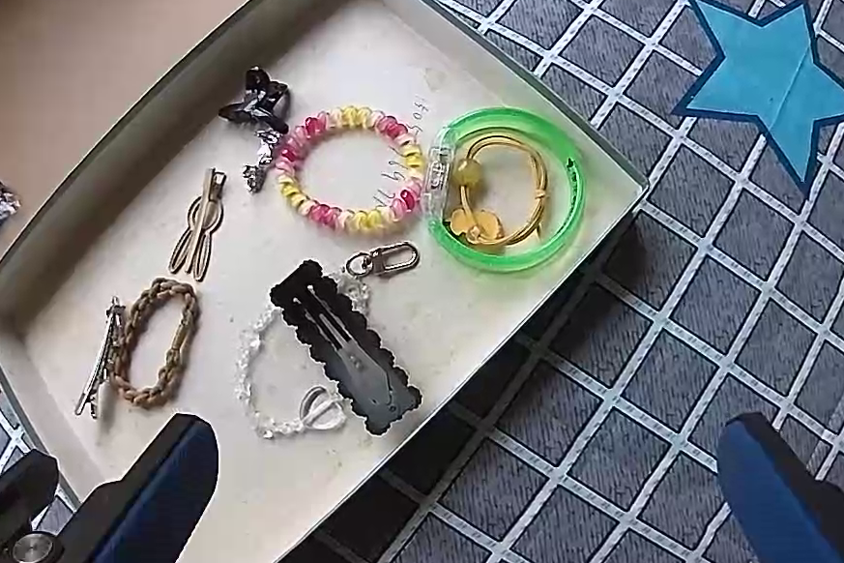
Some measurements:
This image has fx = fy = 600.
object width the black scalloped hair clip @ [317, 309]: 0.028 m.
the black scalloped hair clip @ [317, 309] size along longest axis: 0.080 m.
nearest pick (the tray @ [344, 29], the black scalloped hair clip @ [317, 309]): The black scalloped hair clip.
the black scalloped hair clip @ [317, 309] ↔ the tray @ [344, 29] distance: 0.155 m.
